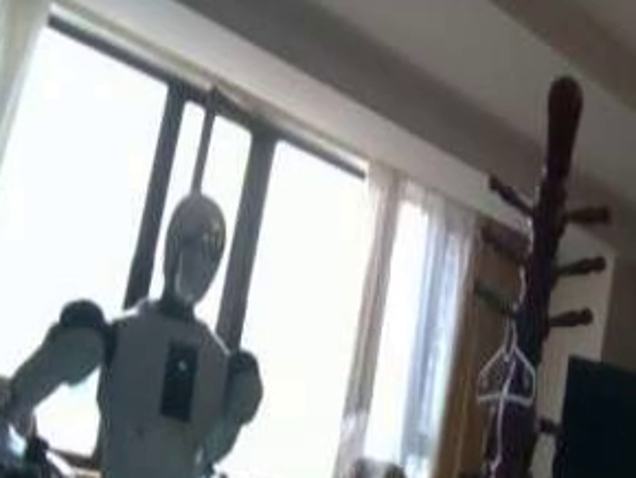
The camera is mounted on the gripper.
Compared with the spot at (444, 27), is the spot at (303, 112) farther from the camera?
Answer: yes
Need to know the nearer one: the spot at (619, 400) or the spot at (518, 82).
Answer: the spot at (518, 82)
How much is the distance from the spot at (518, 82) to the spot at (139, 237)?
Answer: 7.8 feet
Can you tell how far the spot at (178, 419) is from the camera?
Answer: 5.9 feet
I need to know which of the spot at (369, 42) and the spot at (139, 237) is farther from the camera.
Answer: the spot at (139, 237)
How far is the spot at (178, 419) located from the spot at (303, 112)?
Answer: 8.6 feet
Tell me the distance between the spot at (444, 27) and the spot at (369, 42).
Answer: 1.8 feet
